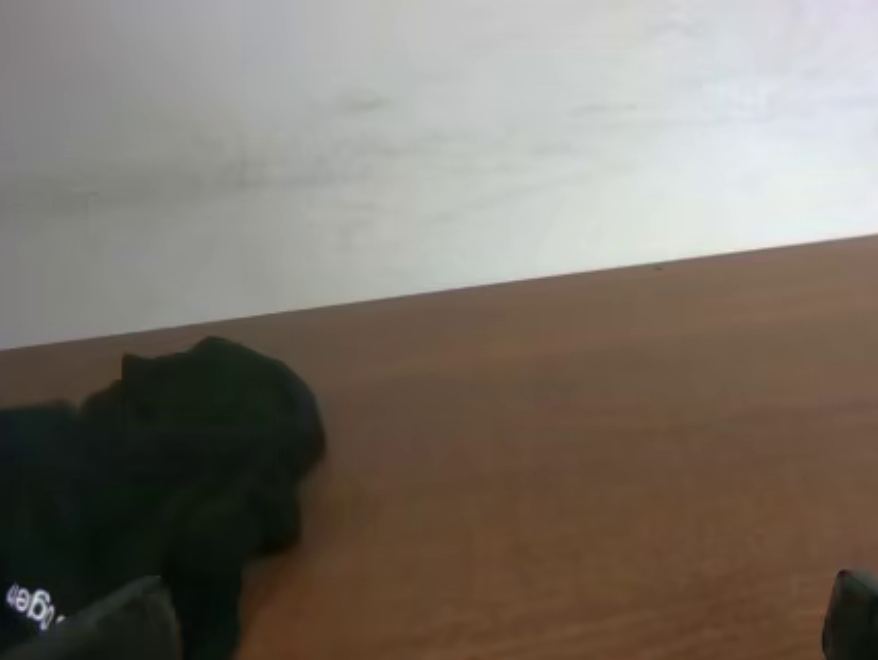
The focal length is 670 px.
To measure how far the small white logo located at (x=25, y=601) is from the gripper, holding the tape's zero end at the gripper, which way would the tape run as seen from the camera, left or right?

left

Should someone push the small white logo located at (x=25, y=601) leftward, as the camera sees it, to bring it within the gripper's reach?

no

